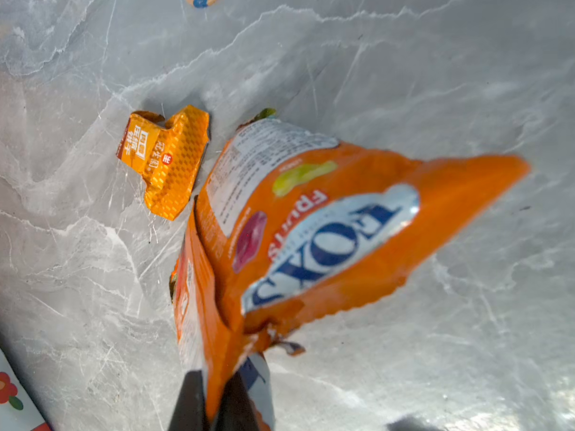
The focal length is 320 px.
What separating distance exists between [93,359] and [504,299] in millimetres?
293

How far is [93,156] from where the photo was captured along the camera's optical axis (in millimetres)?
242

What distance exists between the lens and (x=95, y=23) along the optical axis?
0.232m

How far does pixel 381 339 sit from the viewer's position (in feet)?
0.586

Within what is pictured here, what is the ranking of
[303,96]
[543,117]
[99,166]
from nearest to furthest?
[543,117] → [303,96] → [99,166]

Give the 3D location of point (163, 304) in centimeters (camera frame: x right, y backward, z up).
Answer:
(-9.4, -22.6, -6.3)

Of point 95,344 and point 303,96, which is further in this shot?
point 95,344

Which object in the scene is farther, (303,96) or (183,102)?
(183,102)

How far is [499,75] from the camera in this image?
0.156m

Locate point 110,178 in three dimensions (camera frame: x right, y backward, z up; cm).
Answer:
(-14.6, -23.7, 2.8)

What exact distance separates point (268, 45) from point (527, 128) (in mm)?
125

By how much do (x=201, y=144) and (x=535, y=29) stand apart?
0.160 meters

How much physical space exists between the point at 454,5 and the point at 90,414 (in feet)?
1.232

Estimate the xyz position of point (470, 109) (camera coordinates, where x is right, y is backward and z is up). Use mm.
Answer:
(75, -160, 43)

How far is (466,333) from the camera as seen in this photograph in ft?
0.548

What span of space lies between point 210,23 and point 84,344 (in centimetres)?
27.4

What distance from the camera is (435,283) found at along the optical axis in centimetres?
16.9

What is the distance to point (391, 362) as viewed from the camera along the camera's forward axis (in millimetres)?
178

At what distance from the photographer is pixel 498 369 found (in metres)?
0.164

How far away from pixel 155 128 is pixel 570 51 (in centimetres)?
18.9

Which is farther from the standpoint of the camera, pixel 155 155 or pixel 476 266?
pixel 155 155

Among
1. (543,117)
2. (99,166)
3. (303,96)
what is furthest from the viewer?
(99,166)

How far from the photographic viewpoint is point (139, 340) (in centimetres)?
23.7
